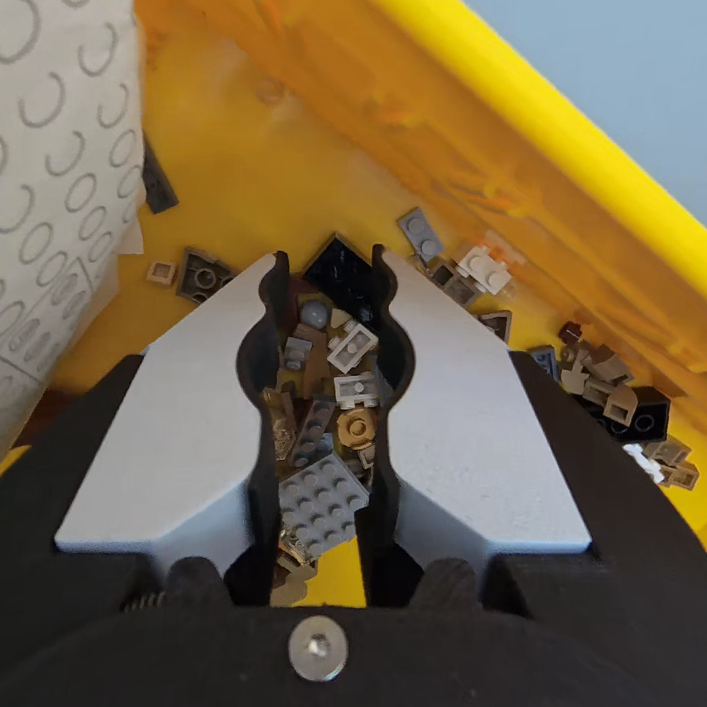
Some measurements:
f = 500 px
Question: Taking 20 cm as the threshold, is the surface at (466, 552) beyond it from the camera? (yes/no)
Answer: no

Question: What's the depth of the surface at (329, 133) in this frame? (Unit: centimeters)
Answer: It's roughly 14.2 cm from the lens.

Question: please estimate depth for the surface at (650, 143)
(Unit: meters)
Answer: Looks like 0.151 m.

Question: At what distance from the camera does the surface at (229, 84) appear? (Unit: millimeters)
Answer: Approximately 135 mm.

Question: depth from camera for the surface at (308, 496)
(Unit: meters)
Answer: That's 0.181 m.

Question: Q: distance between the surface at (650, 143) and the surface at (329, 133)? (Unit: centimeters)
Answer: That's roughly 9.9 cm.

